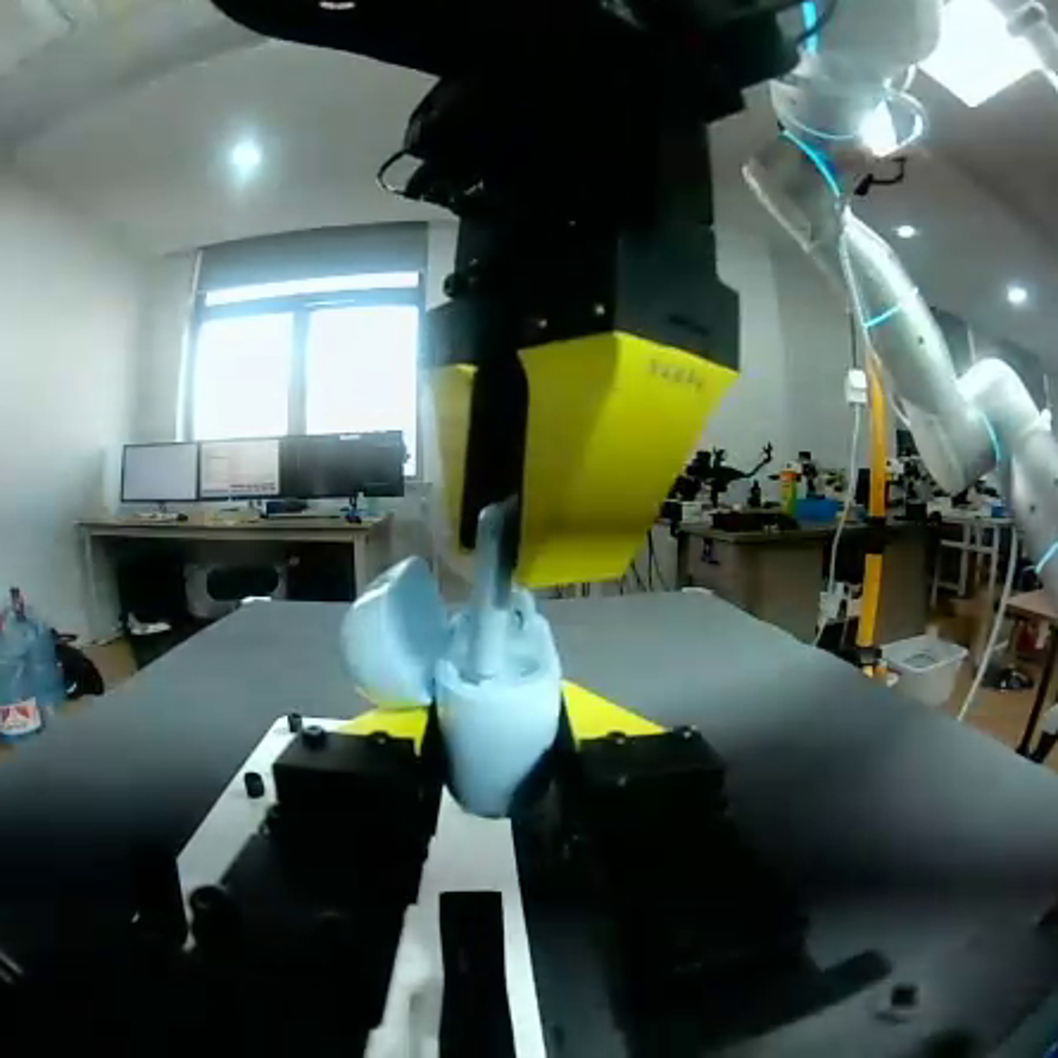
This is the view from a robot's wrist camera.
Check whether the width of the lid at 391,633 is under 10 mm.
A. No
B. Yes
A.
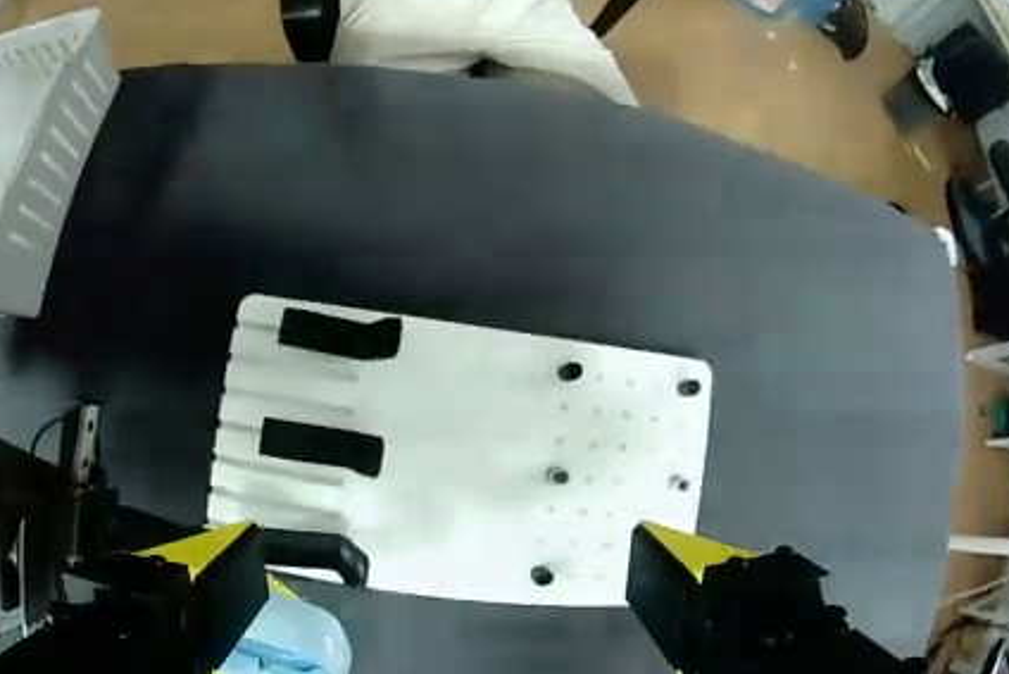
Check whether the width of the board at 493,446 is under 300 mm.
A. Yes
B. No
A.
